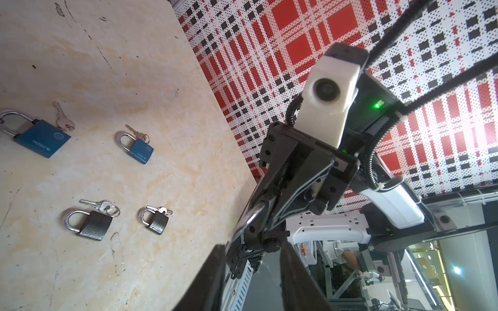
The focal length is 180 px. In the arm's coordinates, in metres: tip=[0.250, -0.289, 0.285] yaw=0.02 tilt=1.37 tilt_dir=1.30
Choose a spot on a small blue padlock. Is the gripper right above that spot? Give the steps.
Small blue padlock: at (140, 148)
Going straight down, the gripper lands at: (60, 300)
Error right in the image ≈ -0.012 m (measured in the arm's xy plane; from this camera angle, the point appears right of the landing spot)
Error up in the image ≈ 0.213 m
Image right, in the arm's axes = (cos(yaw), sin(yaw)) = (cos(0.02), sin(0.02)) = (1.000, 0.020)
Image up, in the arm's axes = (-sin(yaw), cos(yaw)) = (-0.020, 1.000)
Move = error right × image right + error up × image up = -0.012 × (1.000, 0.020) + 0.213 × (-0.020, 1.000) = (-0.016, 0.213) m
Goal = tip + move = (0.250, -0.289) + (-0.016, 0.213) = (0.234, -0.076) m
Distance to move = √((-0.016)² + 0.213²) = 0.214 m
Lined up (within 0.02 m)? 0.214 ≥ 0.02, so no
